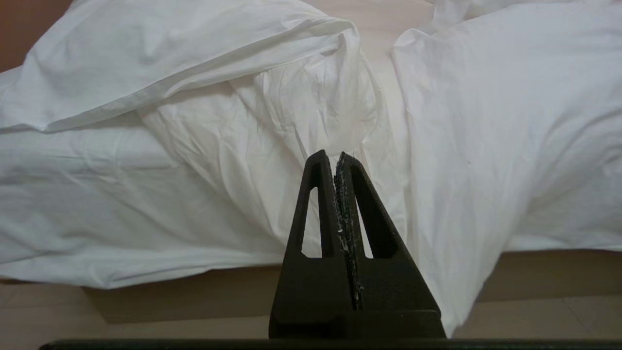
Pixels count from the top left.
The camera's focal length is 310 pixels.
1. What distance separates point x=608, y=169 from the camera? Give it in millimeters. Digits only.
483
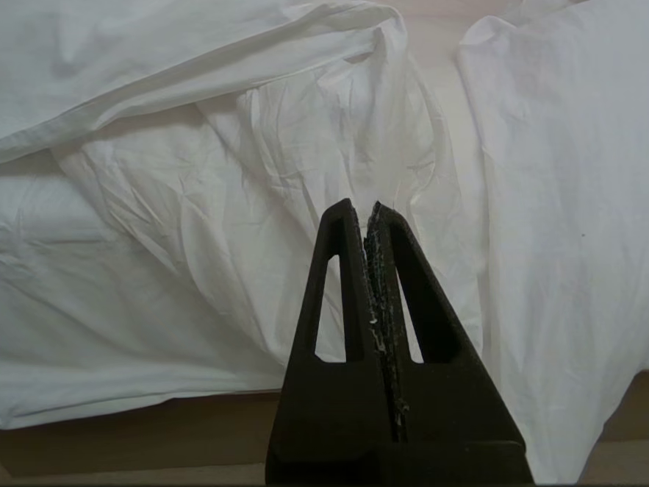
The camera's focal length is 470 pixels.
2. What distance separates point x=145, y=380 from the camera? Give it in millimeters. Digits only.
535
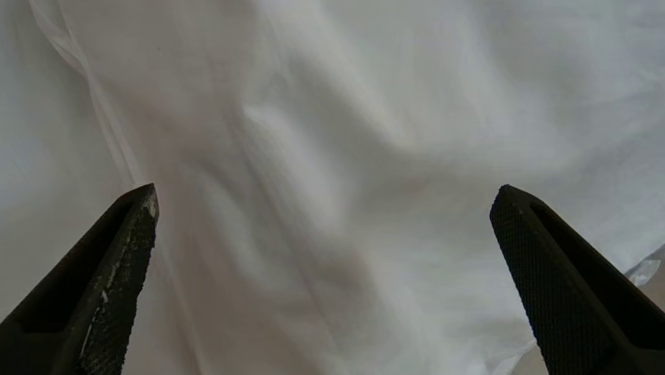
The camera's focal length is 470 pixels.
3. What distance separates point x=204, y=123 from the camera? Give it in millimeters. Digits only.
117
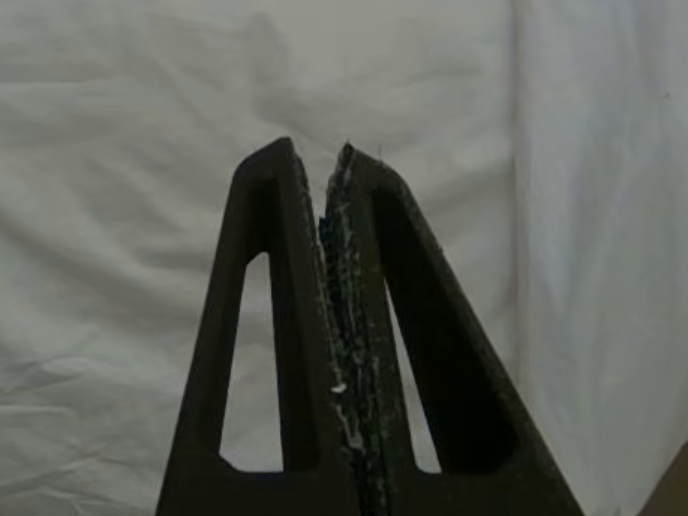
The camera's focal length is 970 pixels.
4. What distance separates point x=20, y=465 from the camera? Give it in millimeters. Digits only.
548
